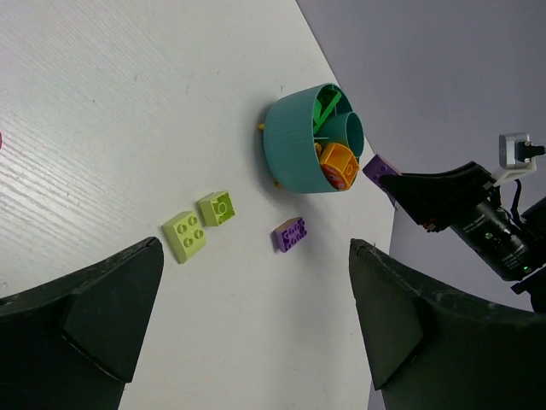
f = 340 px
[request] A graduated filter darkens the photo progressively toward its top edge. Which of the orange lego near (x=338, y=161) or the purple lego near (x=291, y=232) gets darkened more?
[reply] the orange lego
[request] If pixel rows were numbered from the bottom of the photo upward, which of the purple lego near (x=291, y=232) or the orange lego near (x=338, y=161) would sit on a higher-numbered row?
[reply] the orange lego
